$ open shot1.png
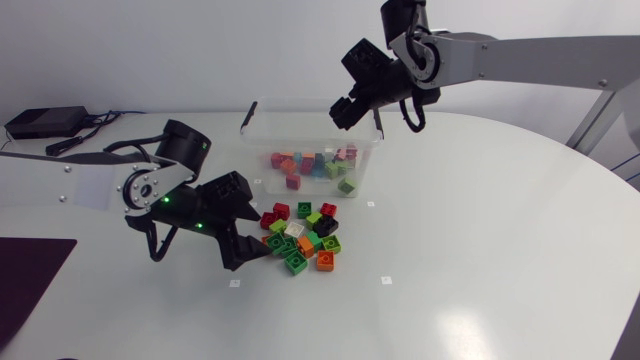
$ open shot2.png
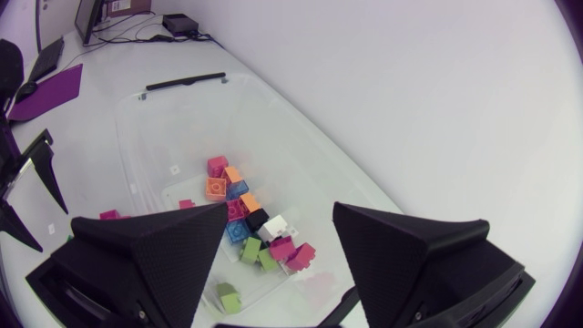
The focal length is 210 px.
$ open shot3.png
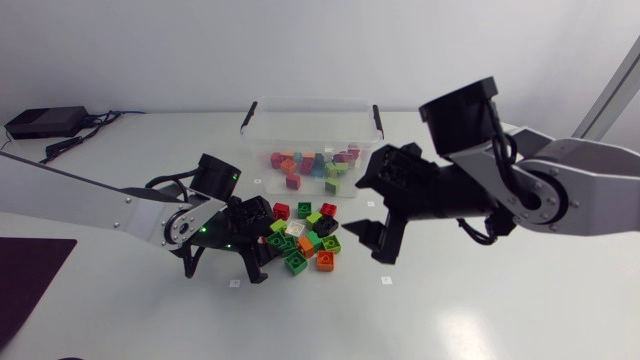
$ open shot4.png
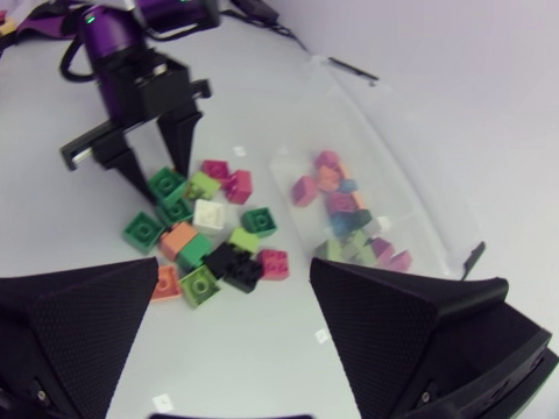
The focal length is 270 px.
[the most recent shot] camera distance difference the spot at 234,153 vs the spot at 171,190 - 12.4 centimetres
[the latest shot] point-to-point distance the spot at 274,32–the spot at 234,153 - 70.9 centimetres
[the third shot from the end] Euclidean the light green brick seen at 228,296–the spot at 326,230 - 21.7 centimetres
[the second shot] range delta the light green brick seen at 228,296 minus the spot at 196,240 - 12.6 centimetres
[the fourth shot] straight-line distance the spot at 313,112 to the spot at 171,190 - 18.2 centimetres
